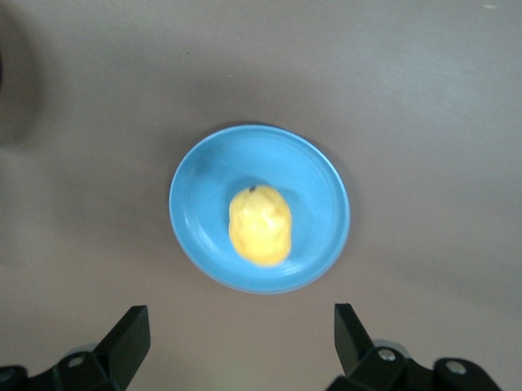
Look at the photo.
Prompt: to reach the blue plate at (238, 158) do the jaws go right? Reply YES or NO.
Response: NO.

Prompt: How far does the hand need to go straight ahead to be even with the yellow potato at (259, 228) (centimeters)? Just the number.
Response: 14.8

Prompt: How far across, left or right, is the yellow potato at (259, 228) from the jaws (centimeters)?
Response: 0.9 right

Prompt: In the image seen by the wrist camera, must the arm shift upward or downward to aim at the blue plate at (238, 158)?
Response: up

